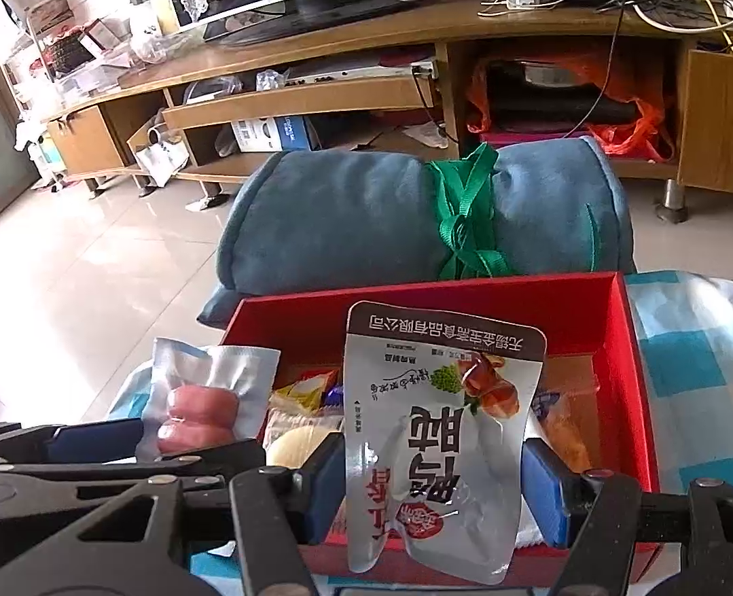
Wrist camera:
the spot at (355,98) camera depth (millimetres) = 857
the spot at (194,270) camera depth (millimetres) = 1108
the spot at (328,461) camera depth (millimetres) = 119
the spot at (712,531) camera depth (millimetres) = 59
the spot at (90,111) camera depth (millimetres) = 1337
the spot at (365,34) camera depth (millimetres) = 821
